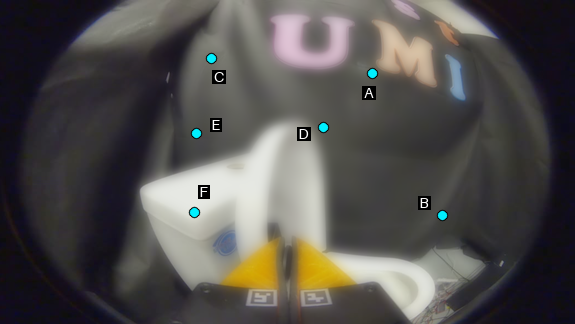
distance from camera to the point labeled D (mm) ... 601
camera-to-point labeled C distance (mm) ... 505
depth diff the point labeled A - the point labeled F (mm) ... 396
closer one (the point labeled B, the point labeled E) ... point labeled E
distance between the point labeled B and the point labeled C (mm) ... 1372
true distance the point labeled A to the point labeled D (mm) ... 308
